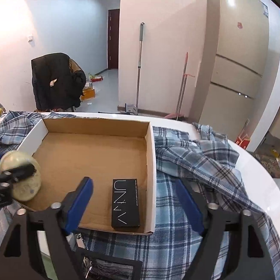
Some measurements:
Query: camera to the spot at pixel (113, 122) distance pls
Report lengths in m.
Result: The distance between the lens and the spot at pixel (113, 122) is 0.242 m.
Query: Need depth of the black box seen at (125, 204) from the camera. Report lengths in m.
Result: In camera coordinates, the black box seen at (125, 204) has a depth of 0.151 m.
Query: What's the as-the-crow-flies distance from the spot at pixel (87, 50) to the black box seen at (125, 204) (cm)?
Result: The spot at pixel (87, 50) and the black box seen at (125, 204) sit about 344.8 cm from each other.
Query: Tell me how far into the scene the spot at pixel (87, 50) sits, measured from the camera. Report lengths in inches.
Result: The spot at pixel (87, 50) appears at a camera distance of 97.7 in.
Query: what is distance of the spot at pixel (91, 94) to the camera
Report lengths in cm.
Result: The spot at pixel (91, 94) appears at a camera distance of 206.4 cm.
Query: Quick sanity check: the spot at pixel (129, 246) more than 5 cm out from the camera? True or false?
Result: True
